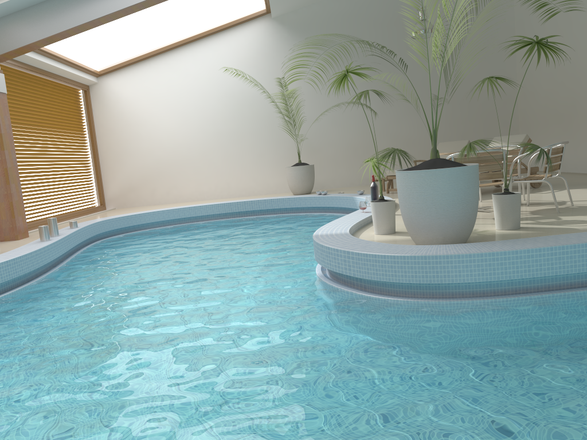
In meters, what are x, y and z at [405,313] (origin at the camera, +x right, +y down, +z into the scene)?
(0.74, 0.62, 3.37)

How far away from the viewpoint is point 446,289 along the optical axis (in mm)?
3616

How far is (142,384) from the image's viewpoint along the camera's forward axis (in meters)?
2.63

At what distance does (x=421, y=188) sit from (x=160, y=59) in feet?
32.3

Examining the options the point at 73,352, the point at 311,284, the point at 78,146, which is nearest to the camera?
the point at 73,352

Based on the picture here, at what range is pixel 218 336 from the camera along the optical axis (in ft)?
10.7

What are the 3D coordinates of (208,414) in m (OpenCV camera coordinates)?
(-0.37, 0.86, 2.25)

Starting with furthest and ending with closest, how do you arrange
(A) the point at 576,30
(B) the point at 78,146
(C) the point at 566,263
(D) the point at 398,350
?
(B) the point at 78,146 > (A) the point at 576,30 > (C) the point at 566,263 > (D) the point at 398,350

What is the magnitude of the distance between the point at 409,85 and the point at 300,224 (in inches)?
226

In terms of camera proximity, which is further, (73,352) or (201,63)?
(201,63)

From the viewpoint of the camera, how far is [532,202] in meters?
6.35

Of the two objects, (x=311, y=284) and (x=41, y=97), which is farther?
(x=41, y=97)

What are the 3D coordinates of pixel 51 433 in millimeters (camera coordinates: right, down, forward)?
(-1052, 930, 2213)

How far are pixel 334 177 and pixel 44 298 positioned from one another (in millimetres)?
8555

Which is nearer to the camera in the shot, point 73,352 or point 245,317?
point 73,352

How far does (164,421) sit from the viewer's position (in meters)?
2.23

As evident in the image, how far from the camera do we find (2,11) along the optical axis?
7075 millimetres

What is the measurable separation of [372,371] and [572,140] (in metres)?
9.33

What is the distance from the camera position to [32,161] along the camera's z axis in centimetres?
971

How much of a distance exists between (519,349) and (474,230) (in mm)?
2270

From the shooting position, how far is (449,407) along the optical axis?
2113 mm

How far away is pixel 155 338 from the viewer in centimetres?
334

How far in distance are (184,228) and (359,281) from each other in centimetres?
587
